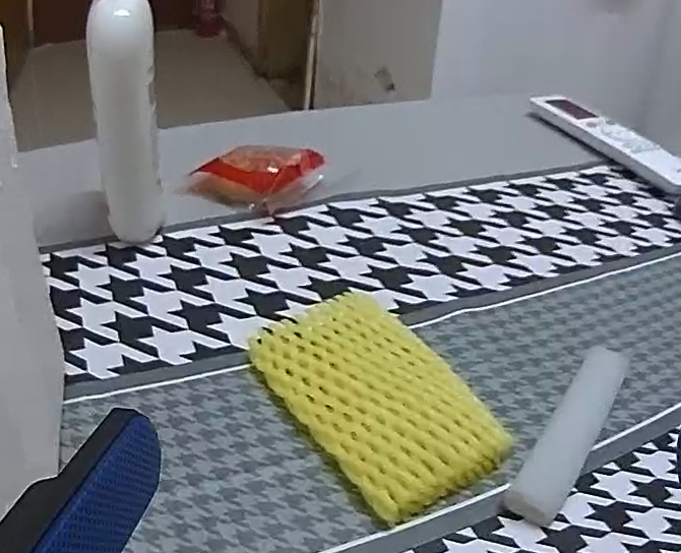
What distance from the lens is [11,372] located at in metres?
0.19

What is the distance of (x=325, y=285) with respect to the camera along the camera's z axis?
345 millimetres

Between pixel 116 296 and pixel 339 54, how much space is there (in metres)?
1.77

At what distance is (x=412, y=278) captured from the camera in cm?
35.4

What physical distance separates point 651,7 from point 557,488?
1.73 m

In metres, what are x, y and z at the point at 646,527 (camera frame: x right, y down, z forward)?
(0.120, 0.104, 0.217)

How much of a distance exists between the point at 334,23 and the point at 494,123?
5.088ft

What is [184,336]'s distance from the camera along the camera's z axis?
305 millimetres

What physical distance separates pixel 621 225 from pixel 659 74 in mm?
1577

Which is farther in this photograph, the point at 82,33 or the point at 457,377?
the point at 82,33

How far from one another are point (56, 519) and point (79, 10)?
3.91m

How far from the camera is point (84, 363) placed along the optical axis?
11.22 inches

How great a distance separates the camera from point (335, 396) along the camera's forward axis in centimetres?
25.9

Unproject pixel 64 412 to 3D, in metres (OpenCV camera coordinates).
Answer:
(-0.125, 0.062, 0.259)

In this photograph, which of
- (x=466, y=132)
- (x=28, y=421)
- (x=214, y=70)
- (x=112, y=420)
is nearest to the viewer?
(x=112, y=420)

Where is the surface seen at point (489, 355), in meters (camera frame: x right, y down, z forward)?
(0.072, 0.039, 0.300)

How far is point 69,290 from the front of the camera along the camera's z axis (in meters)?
0.33

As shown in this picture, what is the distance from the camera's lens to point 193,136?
0.50 m

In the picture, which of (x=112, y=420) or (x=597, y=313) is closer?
(x=112, y=420)

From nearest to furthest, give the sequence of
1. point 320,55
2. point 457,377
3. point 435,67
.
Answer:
point 457,377 → point 435,67 → point 320,55

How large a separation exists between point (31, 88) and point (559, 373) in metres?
3.06

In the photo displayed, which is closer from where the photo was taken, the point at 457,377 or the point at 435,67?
the point at 457,377

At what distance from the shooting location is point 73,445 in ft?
0.80
